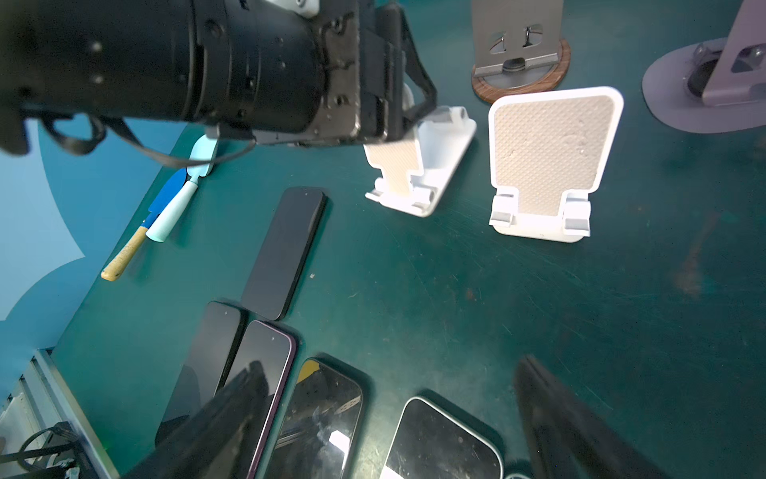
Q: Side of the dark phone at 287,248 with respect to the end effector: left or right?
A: Left
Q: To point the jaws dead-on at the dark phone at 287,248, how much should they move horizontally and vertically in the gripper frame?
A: Left 11.3 cm, down 8.5 cm
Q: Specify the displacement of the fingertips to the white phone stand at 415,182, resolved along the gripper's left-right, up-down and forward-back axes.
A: Right 3.1 cm, up 0.5 cm, forward 17.4 cm
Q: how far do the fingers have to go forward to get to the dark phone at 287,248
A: Roughly 21.1 cm
